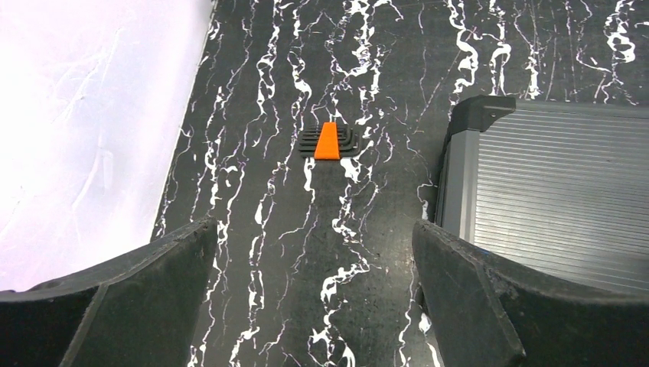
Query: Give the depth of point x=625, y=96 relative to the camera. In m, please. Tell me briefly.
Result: In this image, the depth of point x=625, y=96 is roughly 0.368 metres.
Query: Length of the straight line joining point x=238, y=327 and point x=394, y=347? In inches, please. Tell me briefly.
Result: A straight line from point x=238, y=327 to point x=394, y=347 would be 6.9 inches long.
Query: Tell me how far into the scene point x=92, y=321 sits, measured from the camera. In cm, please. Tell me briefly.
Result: Measured from the camera, point x=92, y=321 is 6.8 centimetres away.
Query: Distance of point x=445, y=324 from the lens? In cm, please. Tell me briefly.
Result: Point x=445, y=324 appears at a camera distance of 11.3 centimetres.
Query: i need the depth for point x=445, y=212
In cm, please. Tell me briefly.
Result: In camera coordinates, point x=445, y=212 has a depth of 27.9 centimetres.
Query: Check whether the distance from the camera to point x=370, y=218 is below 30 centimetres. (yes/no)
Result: No.
